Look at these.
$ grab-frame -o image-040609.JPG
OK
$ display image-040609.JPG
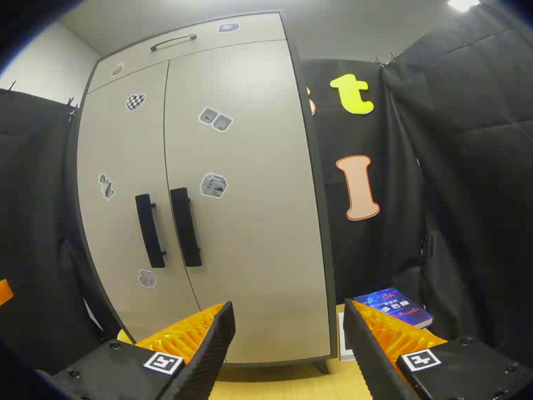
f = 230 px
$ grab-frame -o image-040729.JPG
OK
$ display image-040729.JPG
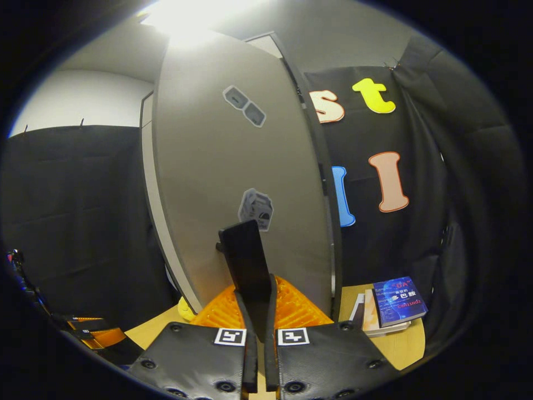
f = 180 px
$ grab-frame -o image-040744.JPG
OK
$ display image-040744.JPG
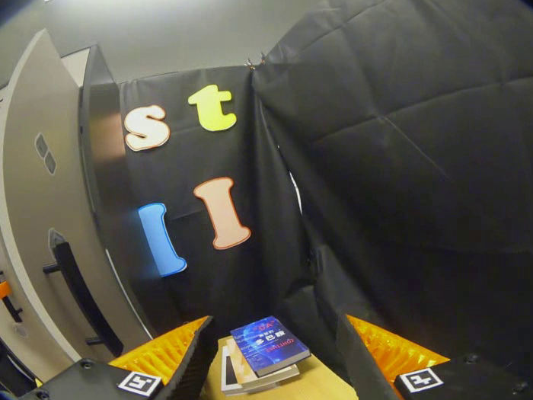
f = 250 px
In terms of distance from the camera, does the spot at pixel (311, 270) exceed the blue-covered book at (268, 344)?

yep

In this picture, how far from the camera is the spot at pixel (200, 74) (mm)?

approximately 1078 mm

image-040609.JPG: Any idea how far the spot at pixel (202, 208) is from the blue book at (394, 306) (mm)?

approximately 644 mm

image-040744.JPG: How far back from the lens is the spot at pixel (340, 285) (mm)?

approximately 902 mm

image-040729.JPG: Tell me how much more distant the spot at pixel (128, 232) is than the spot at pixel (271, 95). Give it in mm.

approximately 873 mm

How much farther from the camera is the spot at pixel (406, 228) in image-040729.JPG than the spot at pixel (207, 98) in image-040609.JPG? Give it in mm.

330 mm

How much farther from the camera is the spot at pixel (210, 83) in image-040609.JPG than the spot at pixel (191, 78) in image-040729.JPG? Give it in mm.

245 mm

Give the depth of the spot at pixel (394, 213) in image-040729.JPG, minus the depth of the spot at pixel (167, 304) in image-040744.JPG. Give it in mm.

130 mm

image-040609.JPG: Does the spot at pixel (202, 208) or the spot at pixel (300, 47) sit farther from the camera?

the spot at pixel (300, 47)

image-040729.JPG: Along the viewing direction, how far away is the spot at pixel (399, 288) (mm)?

approximately 457 mm

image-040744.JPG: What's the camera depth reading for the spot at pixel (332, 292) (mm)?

approximately 917 mm

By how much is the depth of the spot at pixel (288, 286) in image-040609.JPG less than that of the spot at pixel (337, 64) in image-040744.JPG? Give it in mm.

205 mm

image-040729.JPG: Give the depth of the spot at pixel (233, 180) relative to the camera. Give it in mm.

approximately 154 mm

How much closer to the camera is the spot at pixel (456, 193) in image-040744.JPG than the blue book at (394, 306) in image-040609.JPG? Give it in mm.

179 mm

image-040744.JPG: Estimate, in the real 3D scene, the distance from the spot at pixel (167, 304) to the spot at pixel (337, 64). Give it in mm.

approximately 916 mm

